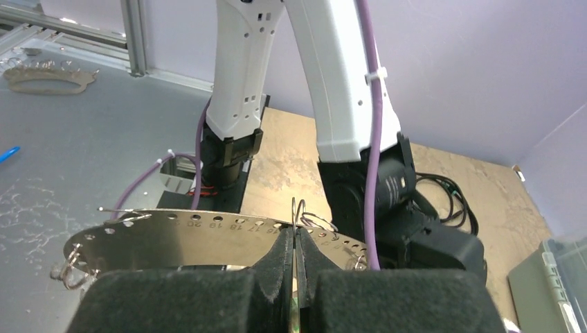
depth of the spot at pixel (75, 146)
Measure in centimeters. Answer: 51.8
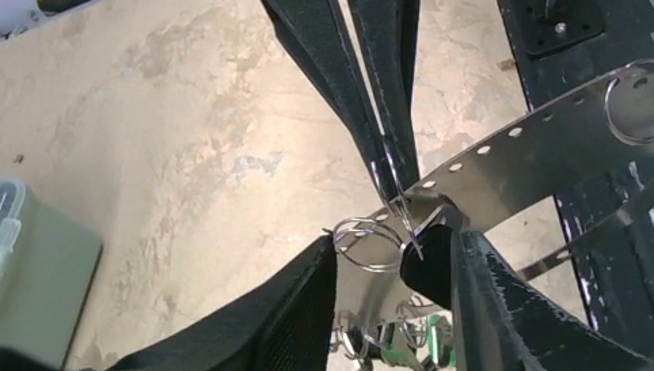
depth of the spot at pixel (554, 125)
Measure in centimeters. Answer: 14.9
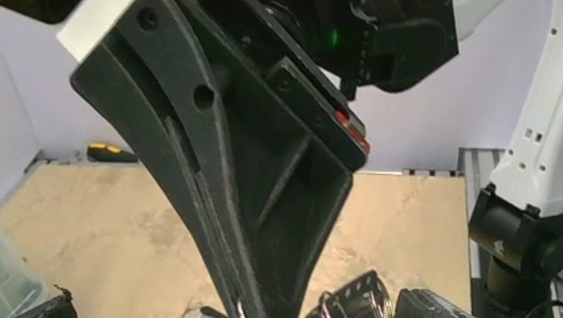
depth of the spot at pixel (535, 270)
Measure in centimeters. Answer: 53.6
